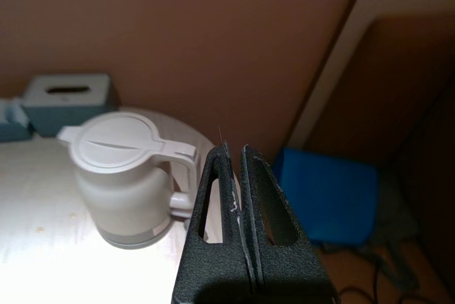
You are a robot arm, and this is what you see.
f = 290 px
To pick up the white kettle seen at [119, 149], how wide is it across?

Approximately 17.5cm

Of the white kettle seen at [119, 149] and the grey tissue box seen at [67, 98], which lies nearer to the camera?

The white kettle

